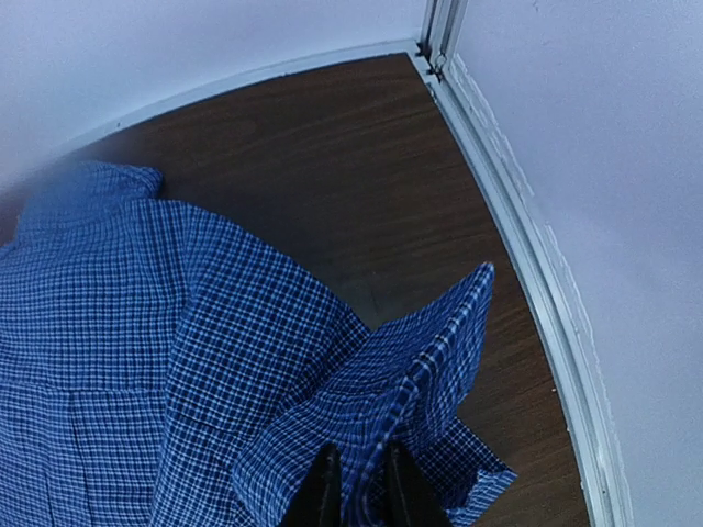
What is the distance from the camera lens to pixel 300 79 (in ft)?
1.094

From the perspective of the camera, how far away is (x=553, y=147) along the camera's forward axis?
0.262 m

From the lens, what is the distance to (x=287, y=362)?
219 millimetres

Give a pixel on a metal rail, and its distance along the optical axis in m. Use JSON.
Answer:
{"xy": [517, 210], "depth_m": 0.306}

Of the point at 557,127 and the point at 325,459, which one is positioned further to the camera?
the point at 557,127

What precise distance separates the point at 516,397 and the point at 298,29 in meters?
0.379

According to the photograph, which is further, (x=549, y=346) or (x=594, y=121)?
(x=549, y=346)

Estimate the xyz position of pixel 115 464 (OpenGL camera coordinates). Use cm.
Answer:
(-18.6, -15.7, -21.6)

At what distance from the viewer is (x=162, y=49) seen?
278 millimetres

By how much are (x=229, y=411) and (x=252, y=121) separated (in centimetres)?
24.6

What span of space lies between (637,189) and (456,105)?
21.5 cm

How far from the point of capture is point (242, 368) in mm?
211

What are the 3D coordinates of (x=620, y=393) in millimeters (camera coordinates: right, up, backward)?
(200, -100, -221)

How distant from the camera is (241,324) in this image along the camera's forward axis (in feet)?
0.718

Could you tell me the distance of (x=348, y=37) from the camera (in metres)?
0.343

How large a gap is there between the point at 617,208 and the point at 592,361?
0.118 metres

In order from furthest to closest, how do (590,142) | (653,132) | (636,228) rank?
(590,142) > (636,228) > (653,132)

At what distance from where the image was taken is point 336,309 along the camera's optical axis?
241 millimetres
